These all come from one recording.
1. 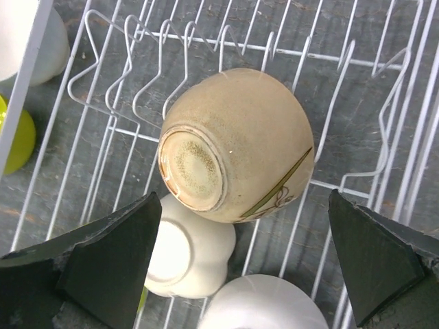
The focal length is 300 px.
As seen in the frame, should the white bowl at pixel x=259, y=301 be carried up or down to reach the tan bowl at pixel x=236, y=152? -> up
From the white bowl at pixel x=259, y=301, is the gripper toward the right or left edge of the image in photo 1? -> left
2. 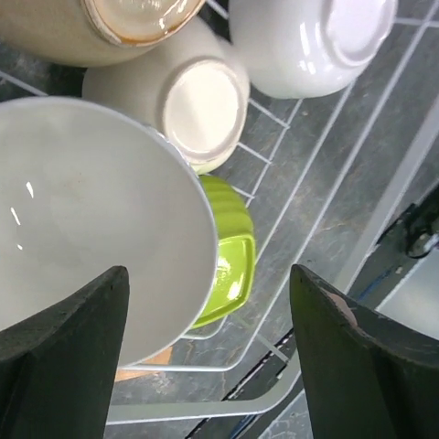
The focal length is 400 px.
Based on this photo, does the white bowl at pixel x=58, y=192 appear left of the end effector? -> yes
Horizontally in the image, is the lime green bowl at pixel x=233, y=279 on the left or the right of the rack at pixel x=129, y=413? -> right
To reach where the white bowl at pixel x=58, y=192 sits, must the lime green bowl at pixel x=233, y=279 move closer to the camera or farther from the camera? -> closer
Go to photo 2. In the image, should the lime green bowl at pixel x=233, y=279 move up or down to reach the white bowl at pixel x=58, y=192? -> up
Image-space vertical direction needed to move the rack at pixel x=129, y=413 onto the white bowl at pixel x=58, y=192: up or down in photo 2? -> up
